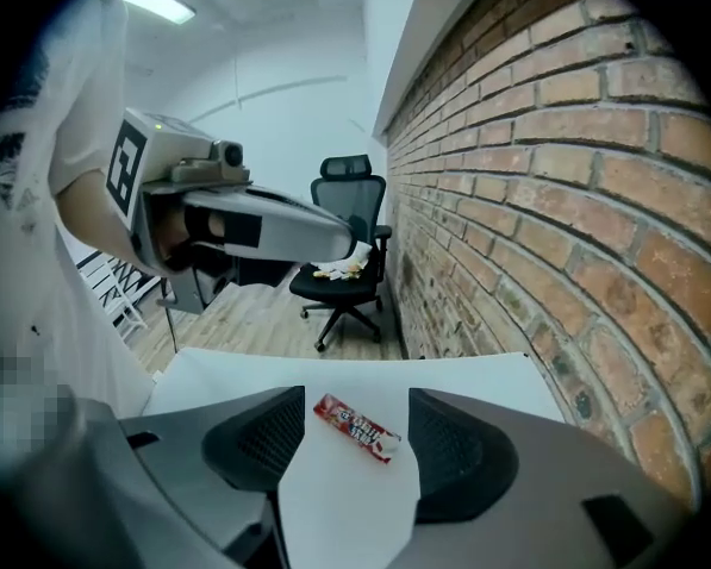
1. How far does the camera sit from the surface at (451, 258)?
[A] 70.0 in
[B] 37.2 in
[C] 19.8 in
[C] 19.8 in
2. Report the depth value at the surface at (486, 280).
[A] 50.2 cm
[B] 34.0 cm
[B] 34.0 cm
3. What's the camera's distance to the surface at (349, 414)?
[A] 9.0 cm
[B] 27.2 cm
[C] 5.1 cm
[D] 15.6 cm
[D] 15.6 cm
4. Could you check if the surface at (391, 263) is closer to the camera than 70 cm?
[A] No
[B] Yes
[A] No
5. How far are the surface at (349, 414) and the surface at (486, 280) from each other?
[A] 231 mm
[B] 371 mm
[B] 371 mm
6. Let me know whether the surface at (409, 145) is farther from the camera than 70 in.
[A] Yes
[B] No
[B] No
